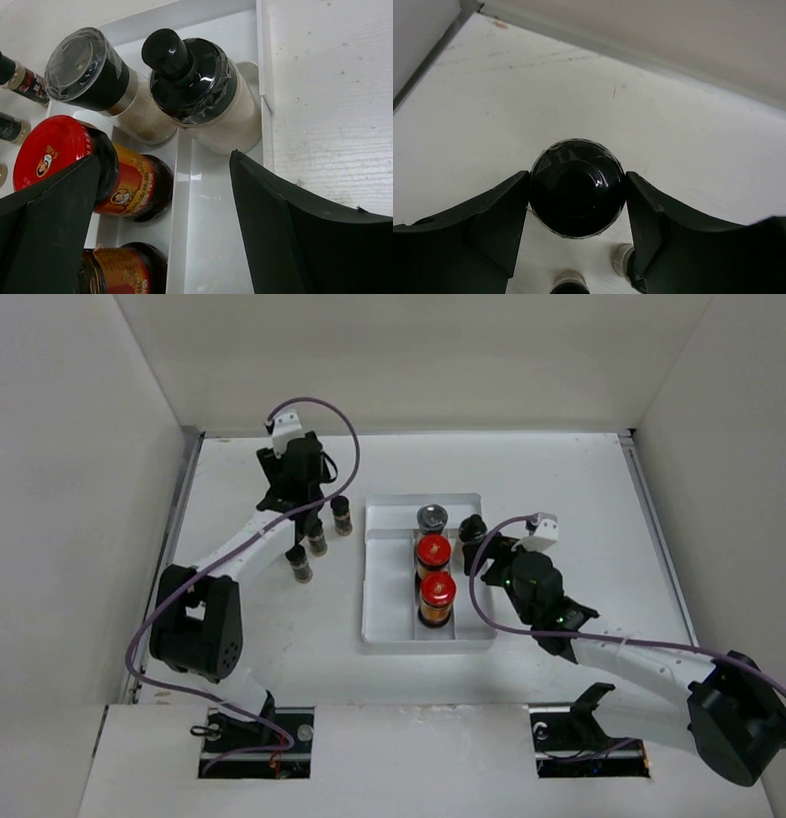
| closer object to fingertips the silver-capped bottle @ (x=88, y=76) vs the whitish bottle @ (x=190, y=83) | whitish bottle |
